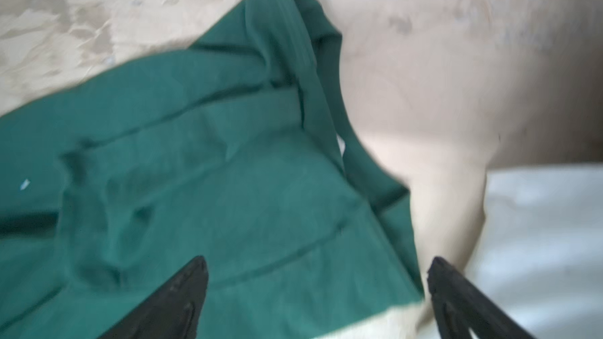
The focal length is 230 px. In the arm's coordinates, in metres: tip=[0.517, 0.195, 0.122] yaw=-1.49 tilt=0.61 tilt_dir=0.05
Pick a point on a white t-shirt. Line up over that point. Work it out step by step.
White t-shirt: at (559, 244)
Where the gripper would land: (313, 231)
Offset right in the picture ≈ 0.151 m
Offset up in the picture ≈ 0.000 m
Picture right, in the arm's axes = (cos(yaw), sin(yaw)) = (cos(-1.49), sin(-1.49)) = (0.081, -0.997)
Picture up, in the arm's axes = (-sin(yaw), cos(yaw)) = (0.997, 0.081)
Move = offset right * picture right + offset up * picture up = 0.151 * (0.081, -0.997) + 0.000 * (0.997, 0.081) = (0.012, -0.151) m
New position = tip + move = (0.517, 0.195) + (0.012, -0.151) = (0.529, 0.044) m
Distance to move = sqrt(0.012^2 + (-0.151)^2) = 0.151 m
Lined up to begin with (within 0.02 m)? 0.151 >= 0.02, so no
